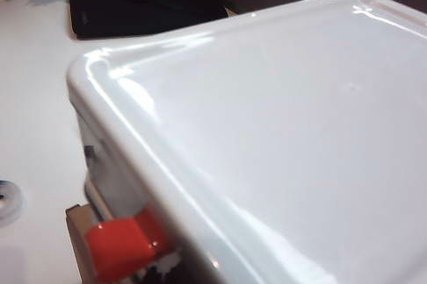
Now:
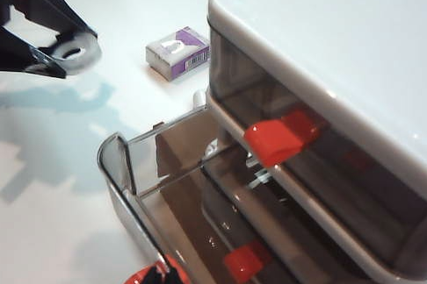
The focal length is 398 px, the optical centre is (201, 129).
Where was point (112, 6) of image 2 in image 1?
[57, 70]
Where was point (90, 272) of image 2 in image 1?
out of view
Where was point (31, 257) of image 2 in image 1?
out of view
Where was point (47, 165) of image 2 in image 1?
out of view
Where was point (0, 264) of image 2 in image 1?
out of view
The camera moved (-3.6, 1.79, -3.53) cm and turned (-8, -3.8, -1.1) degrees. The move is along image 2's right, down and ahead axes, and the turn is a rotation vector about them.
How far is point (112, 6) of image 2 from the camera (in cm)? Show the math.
In image 1: (57, 70)
Lens distortion: small
Without the rotation = (57, 70) rotated by (8, 3.8, 1.1) degrees = (84, 11)
Shift in x = 84 − 112 = -28 px
Pixels from centre = 84 − 201 = -117 px
Depth = (focal length × move right − pixels from centre × move ahead) ÷ shift = (398 × (-3.6) − (-117) × (-3.53)) ÷ (-28) = (-1432.8 − 413.01) ÷ (-28) = -1845.81 ÷ (-28) = 65.9 cm
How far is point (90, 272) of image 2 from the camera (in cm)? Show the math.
In image 1: out of view, so can't triangulate
Depth ≈ 33.9 cm
